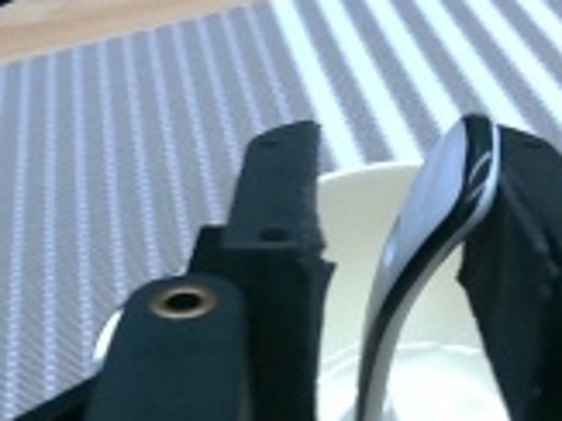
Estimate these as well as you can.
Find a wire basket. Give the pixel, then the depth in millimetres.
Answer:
not in this picture
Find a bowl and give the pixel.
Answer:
(363, 215)
